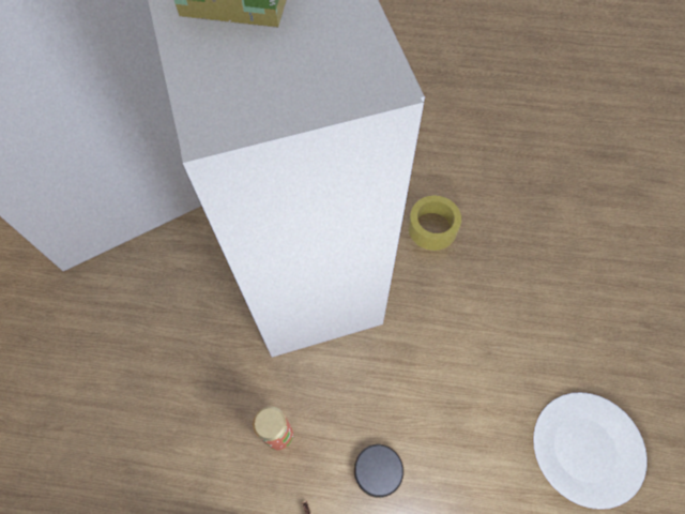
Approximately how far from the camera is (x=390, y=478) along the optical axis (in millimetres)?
923

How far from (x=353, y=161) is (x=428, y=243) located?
0.594 meters

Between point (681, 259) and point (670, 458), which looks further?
point (681, 259)

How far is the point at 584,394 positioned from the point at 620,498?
0.173m

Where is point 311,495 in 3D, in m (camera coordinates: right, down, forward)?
(-0.053, 0.409, 0.944)

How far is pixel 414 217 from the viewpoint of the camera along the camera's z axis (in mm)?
1123

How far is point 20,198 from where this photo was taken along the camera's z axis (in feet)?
2.995

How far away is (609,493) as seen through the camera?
0.931 metres

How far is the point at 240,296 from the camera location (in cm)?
110.3

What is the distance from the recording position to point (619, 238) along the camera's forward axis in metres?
1.153

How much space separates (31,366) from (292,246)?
0.683 m

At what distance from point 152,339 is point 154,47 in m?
0.542

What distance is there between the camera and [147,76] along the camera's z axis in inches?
33.38

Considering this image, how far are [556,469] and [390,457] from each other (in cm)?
28.8

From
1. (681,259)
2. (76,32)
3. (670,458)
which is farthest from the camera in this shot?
(681,259)

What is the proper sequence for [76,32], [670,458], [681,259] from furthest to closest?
[681,259] → [670,458] → [76,32]

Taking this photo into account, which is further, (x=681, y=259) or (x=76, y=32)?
(x=681, y=259)

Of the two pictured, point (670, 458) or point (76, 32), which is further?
point (670, 458)

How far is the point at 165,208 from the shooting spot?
113.3cm

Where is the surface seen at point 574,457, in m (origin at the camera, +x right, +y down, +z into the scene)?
(0.404, 0.350, 0.965)

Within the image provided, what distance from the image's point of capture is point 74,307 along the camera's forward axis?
1094 millimetres

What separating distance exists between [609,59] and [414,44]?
48.1cm

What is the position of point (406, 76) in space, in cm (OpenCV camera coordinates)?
(6.0, -17.0, 51.9)
